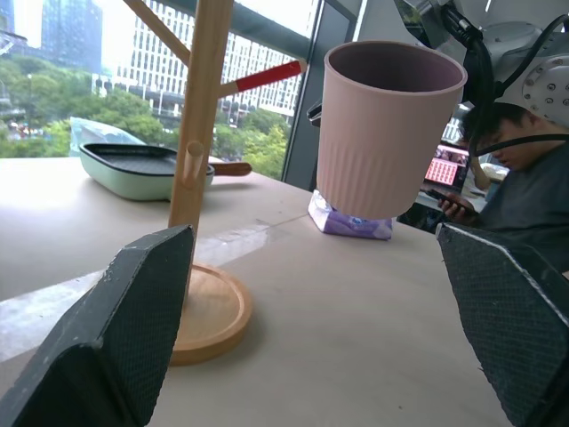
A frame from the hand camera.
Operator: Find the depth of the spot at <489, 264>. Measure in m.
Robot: It's about 0.074 meters away.
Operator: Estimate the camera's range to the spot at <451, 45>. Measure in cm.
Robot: 29.0 centimeters, roughly.
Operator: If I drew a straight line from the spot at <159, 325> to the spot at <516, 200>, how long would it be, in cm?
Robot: Around 106.6 centimeters.
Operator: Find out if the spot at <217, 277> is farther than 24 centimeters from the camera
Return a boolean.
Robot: true
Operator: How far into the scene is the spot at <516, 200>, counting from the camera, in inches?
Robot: Estimated at 36.3 inches.
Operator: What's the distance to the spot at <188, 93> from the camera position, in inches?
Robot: About 9.0 inches from the camera.
